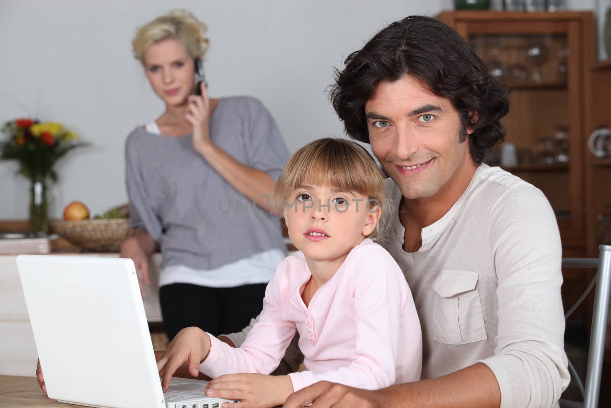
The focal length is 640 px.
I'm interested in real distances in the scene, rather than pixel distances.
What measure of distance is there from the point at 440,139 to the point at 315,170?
0.94 feet

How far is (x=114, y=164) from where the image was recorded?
11.3 feet

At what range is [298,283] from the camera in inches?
48.1

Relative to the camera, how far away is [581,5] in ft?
12.1

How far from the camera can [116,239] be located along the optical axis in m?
2.55

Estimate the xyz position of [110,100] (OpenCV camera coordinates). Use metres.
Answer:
(-1.06, -0.56, 3.46)

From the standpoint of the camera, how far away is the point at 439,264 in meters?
1.25

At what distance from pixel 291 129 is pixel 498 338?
260cm

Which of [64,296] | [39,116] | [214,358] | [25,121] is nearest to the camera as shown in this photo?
[64,296]

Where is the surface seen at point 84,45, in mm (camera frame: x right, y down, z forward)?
(-1192, -853, 3443)

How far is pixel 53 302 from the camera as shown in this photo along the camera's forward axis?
89cm

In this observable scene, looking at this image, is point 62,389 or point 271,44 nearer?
point 62,389

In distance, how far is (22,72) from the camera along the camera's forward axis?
341 cm

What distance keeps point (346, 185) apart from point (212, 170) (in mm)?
1209

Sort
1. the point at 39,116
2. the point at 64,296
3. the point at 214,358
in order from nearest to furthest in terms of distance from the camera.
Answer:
1. the point at 64,296
2. the point at 214,358
3. the point at 39,116

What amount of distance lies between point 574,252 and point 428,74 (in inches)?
103

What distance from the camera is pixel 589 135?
346 cm

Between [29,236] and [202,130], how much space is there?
919mm

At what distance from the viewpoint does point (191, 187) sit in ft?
7.41

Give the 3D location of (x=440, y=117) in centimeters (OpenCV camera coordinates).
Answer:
(27, -17, 126)

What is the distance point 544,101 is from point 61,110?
2651mm

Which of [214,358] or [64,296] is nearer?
[64,296]

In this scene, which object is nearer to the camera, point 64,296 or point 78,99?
point 64,296
